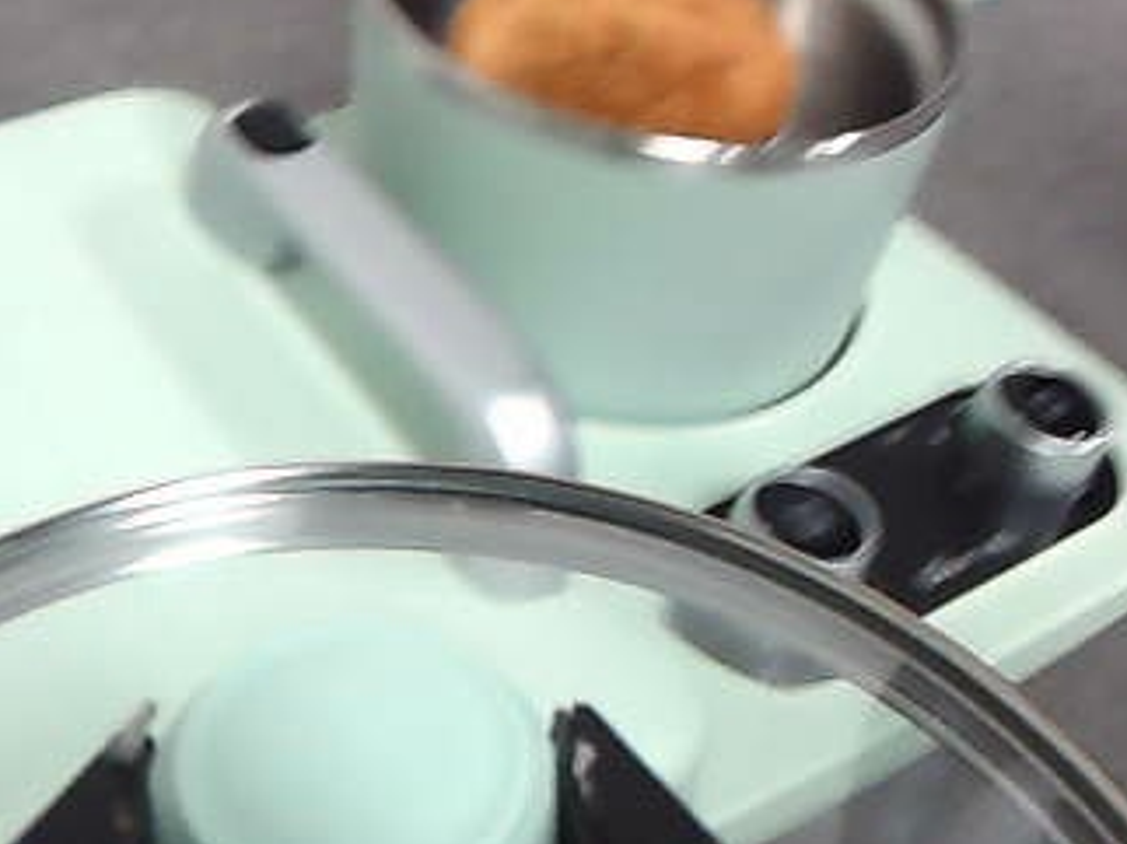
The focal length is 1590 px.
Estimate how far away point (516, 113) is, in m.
0.37
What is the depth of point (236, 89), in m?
0.61
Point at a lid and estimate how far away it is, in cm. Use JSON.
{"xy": [901, 800], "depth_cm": 17.3}
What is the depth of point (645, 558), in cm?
19.0
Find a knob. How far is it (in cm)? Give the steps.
Position in the image: (1034, 425)
Endpoints: (973, 395), (1076, 499)
Size in pixels = sqrt((1076 - 973)**2 + (499 - 395)**2) = 146 px
Physical size ~ 3.5 cm
Distance = focal length * physical size / size in pixels = 1590 * 3.5 / 146 = 38.1 cm
